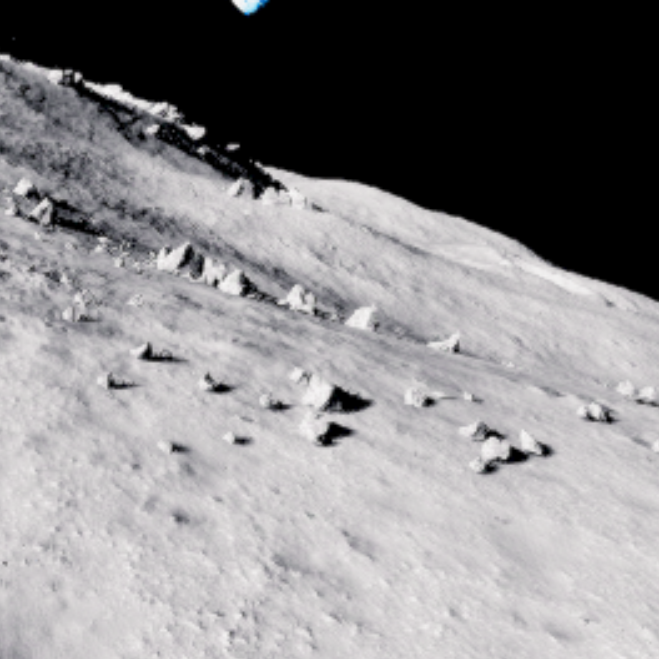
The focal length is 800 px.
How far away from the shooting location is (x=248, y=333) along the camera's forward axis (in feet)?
60.0

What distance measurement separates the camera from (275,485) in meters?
10.6

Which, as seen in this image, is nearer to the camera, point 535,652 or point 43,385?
point 535,652

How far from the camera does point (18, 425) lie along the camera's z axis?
10.6m

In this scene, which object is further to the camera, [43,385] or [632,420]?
[632,420]

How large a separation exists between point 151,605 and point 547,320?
7578 centimetres

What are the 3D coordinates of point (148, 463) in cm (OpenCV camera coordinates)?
(-228, 162, 1038)

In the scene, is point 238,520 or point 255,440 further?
point 255,440

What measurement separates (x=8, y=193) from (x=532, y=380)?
36928 millimetres

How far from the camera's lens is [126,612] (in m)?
7.58

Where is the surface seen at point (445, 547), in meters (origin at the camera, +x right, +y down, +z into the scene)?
(1.39, 2.54, 9.93)

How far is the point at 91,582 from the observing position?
7.86 meters

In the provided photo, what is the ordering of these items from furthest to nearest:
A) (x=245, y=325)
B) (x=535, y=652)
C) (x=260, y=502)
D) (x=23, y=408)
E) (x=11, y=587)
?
(x=245, y=325) → (x=23, y=408) → (x=260, y=502) → (x=535, y=652) → (x=11, y=587)

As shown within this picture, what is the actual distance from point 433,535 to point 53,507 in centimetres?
446

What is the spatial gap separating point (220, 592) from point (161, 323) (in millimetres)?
10006

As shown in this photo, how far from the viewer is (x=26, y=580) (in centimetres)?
767

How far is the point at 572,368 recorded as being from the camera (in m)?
66.2

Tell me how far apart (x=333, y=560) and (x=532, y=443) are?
5394mm

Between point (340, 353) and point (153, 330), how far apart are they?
4170 mm

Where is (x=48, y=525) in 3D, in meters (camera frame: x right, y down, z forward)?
(-2.89, 1.96, 8.56)

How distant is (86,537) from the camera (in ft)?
27.9

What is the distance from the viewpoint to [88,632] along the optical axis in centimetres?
723

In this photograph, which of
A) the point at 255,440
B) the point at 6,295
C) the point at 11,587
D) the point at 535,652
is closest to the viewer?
the point at 11,587
